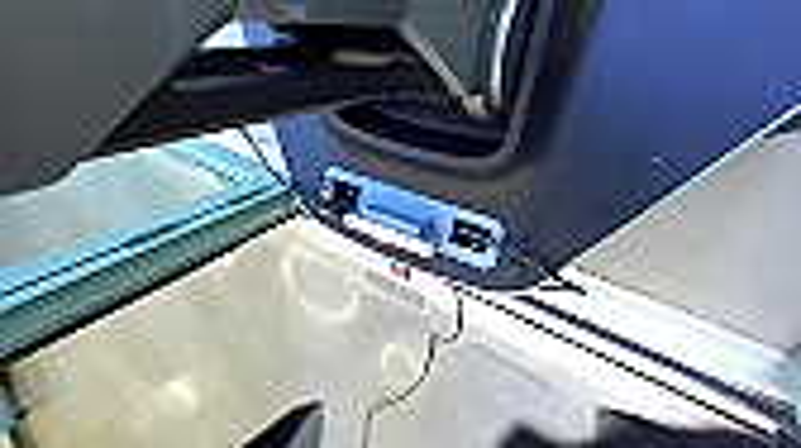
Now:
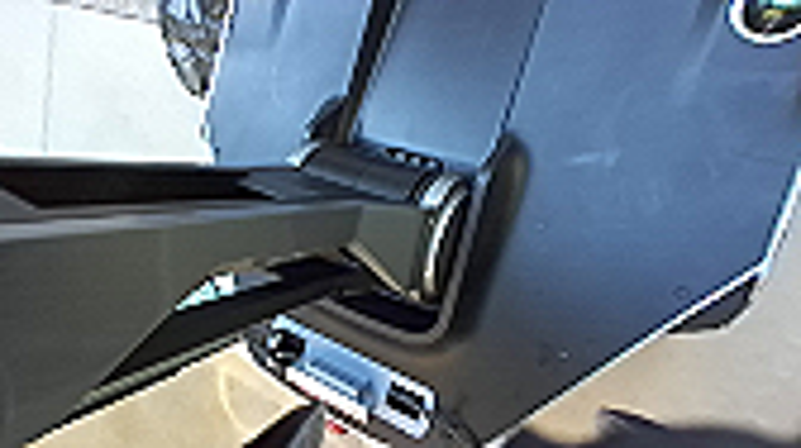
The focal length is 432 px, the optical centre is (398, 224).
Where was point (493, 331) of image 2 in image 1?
[570, 145]
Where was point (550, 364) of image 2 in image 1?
[641, 173]
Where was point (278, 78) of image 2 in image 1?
out of view
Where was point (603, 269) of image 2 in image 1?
[715, 48]
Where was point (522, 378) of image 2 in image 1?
[605, 194]
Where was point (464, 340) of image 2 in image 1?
[536, 161]
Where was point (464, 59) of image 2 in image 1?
out of view
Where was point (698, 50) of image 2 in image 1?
out of view
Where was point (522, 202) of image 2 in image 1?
out of view
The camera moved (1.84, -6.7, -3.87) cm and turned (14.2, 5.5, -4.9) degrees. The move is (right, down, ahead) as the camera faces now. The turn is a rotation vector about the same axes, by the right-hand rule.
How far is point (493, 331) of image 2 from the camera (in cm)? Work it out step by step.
Match in image 1: (570, 145)
Lens distortion: small
Corrected for the turn = (570, 145) rotated by (-14.2, -5.5, 4.9) degrees = (523, 266)
Parallax in y = 266 - 331 = -65 px
Pixels from centre = 266 - 224 = 42 px
Depth = (focal length * move down - pixels from centre * move ahead) / parallax = (432 * (-6.7) - 42 * (-3.87)) / (-65) = (-2894.4 - (-162.54)) / (-65) = -2731.86 / (-65) = 42.0 cm
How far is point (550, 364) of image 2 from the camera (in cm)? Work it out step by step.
Match in image 1: (641, 173)
Lens distortion: small
Corrected for the turn = (641, 173) rotated by (-14.2, -5.5, 4.9) degrees = (589, 299)
Parallax in y = 299 - 364 = -65 px
Pixels from centre = 299 - 224 = 75 px
Depth = (focal length * move down - pixels from centre * move ahead) / parallax = (432 * (-6.7) - 75 * (-3.87)) / (-65) = (-2894.4 - (-290.25)) / (-65) = -2604.15 / (-65) = 40.1 cm
